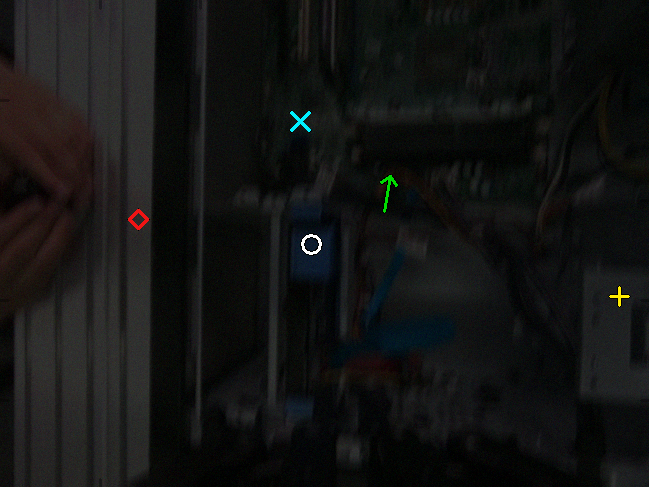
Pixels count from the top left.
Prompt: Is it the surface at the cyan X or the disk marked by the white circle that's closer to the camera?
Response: The disk marked by the white circle

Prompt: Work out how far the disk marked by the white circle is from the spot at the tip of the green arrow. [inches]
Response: 5.0 in

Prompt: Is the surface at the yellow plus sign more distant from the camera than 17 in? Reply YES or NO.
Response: NO

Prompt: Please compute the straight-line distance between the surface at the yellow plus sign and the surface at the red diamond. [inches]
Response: 15.9 in

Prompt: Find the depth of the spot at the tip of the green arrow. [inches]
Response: 12.5 in

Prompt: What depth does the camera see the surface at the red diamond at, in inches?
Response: 16.3 in

